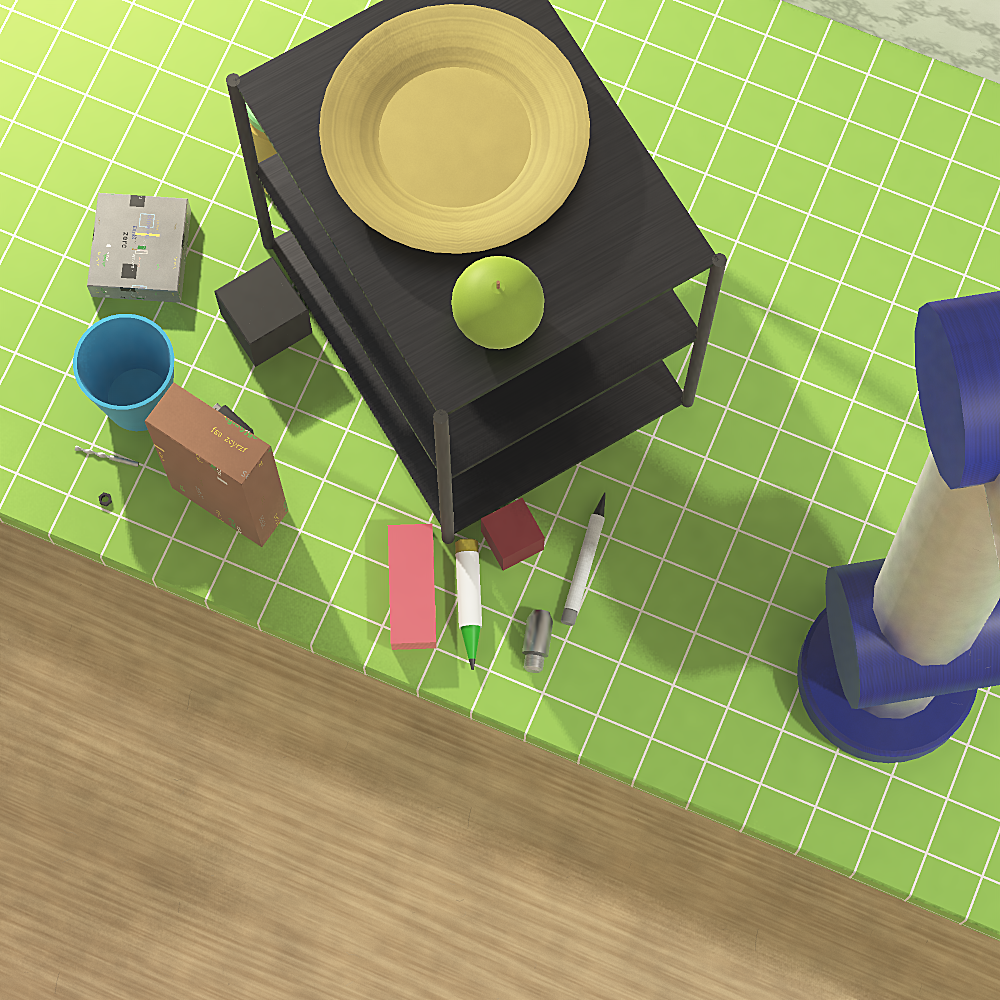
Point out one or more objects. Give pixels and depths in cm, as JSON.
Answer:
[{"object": "block", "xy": [512, 534], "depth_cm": 209.5}]

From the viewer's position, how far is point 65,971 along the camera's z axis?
8.766 ft

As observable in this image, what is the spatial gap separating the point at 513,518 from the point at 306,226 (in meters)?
0.285

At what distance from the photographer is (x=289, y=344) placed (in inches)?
85.55

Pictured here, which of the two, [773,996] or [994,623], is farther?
[773,996]

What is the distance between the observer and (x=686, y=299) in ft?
7.189

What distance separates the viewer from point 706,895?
2695mm

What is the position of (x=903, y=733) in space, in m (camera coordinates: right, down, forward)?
(0.315, 0.182, 2.054)

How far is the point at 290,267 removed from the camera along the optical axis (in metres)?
2.192

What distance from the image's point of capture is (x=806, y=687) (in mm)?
2067

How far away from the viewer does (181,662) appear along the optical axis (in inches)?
108.71

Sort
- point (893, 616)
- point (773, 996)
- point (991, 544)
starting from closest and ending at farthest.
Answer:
1. point (991, 544)
2. point (893, 616)
3. point (773, 996)

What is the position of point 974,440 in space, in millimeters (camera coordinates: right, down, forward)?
(259, -32, 1436)

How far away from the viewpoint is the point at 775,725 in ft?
6.862

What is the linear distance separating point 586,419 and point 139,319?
372mm

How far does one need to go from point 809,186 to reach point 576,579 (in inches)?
15.71

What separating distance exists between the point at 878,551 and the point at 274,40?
67.5cm
